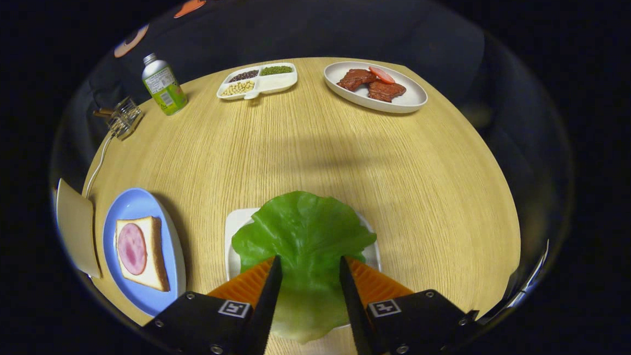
### What's the depth to the spot at pixel (413, 195)? Give it in cm. No need to be exact. Tell me briefly.
Depth: 18 centimeters.

### At which pixel can you see a small white square tray, and how far away, in cm?
(233, 228), 16 centimeters

### what depth is the spot at pixel (327, 75) at
Give it in cm. No need to be exact. Tell me briefly.
Close to 28 centimeters.

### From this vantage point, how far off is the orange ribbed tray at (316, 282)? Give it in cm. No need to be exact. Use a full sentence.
The camera can't see the orange ribbed tray from here.

### I'd like the distance from the camera to the round light wooden table at (307, 148). Give it in cm. No need to be exact. Tell me briefly.
Looks like 22 centimeters.

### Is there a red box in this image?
No

